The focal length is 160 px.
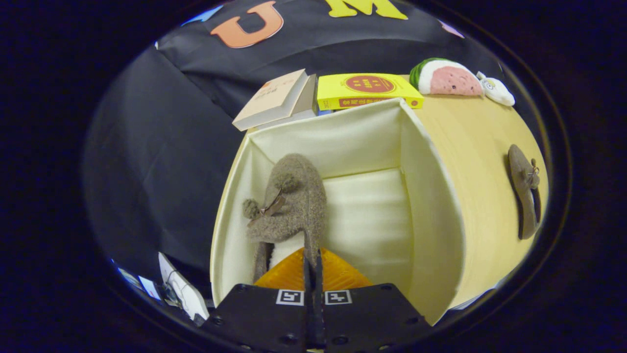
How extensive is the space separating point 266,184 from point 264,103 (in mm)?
275

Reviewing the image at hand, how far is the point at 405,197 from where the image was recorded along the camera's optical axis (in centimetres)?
22.0

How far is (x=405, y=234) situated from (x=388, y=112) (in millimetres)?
185

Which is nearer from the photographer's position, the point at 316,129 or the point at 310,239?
the point at 310,239

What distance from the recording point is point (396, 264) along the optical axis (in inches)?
6.63

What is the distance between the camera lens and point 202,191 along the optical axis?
2.253 feet

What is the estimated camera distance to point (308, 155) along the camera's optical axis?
0.692 ft

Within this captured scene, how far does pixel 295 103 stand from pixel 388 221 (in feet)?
1.168

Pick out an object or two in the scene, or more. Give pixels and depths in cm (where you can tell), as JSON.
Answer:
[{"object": "open cream storage box", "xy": [431, 196], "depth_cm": 11.1}, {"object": "table", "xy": [480, 132]}, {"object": "brown slipper", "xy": [289, 206]}]

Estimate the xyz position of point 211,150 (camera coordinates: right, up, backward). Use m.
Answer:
(-0.576, 0.177, -0.702)

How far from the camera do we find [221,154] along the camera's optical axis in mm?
756

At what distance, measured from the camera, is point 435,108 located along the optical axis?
30.1 centimetres

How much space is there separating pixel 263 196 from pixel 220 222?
0.077 metres

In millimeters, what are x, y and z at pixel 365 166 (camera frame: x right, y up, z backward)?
(72, 22, -234)

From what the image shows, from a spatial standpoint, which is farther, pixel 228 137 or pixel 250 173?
pixel 228 137

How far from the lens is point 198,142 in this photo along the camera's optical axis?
0.620 m

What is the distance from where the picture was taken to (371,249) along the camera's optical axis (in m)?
0.196

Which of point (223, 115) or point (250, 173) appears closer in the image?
point (250, 173)
